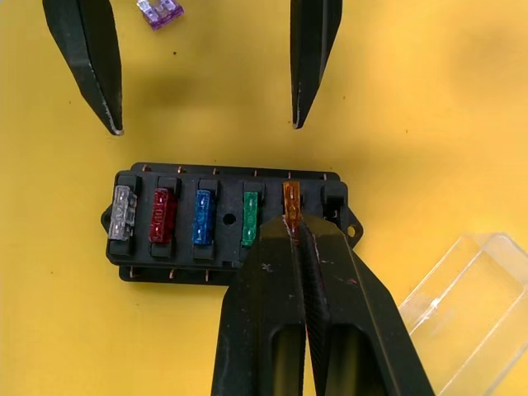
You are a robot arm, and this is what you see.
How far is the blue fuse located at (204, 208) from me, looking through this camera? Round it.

approx. 12 cm

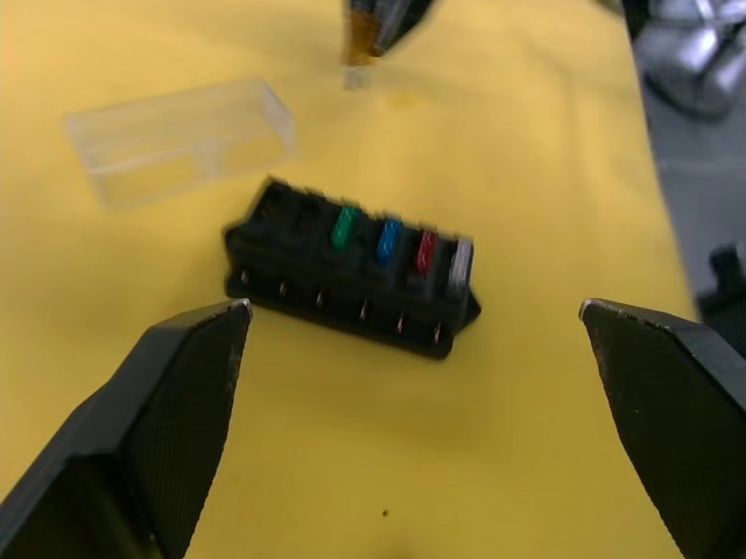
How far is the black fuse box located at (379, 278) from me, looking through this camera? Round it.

approx. 16 cm

